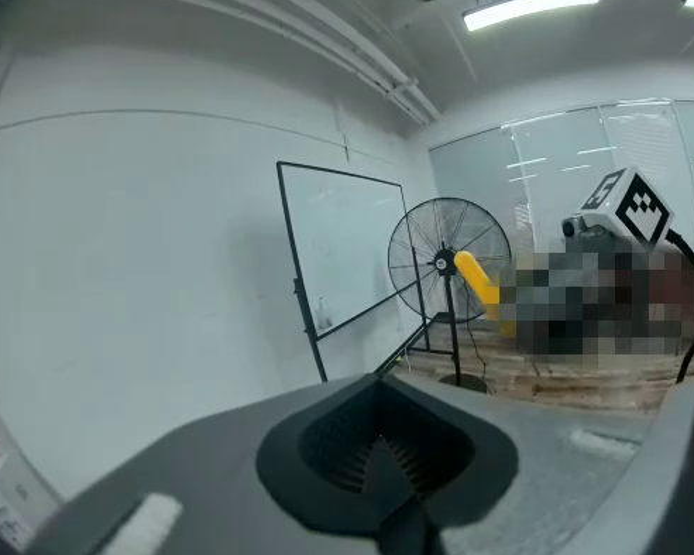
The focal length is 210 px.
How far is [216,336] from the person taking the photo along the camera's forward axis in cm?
97.1

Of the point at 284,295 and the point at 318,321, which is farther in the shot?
the point at 284,295

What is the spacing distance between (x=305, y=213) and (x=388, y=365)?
1.485m

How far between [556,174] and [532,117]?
68.4cm

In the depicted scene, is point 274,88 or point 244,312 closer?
point 244,312

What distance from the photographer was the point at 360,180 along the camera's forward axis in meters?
1.339

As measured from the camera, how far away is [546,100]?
1.253 m

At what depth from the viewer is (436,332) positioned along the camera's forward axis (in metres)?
2.403

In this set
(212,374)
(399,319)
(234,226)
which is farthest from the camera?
(399,319)

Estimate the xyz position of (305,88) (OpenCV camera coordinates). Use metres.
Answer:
(-0.387, -1.535, 1.399)

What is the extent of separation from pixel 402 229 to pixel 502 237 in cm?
59.6

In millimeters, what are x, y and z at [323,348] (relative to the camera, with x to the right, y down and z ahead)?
(-159, 467, 1388)

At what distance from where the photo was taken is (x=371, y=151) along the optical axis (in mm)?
1944

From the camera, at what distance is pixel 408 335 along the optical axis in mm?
2141

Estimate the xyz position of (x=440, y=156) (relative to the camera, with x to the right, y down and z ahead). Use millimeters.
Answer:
(1131, -1516, 2254)

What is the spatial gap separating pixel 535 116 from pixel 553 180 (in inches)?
29.17

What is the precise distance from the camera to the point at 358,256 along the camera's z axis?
128.8 centimetres

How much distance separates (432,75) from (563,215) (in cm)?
235.9

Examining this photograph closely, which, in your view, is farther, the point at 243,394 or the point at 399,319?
the point at 399,319

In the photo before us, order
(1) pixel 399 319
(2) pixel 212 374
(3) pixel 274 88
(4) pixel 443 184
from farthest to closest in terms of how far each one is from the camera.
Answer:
(4) pixel 443 184 > (1) pixel 399 319 > (3) pixel 274 88 > (2) pixel 212 374

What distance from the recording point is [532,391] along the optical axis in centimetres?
105.5

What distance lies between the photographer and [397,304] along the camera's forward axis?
2024mm

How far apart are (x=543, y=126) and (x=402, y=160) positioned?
1683 millimetres
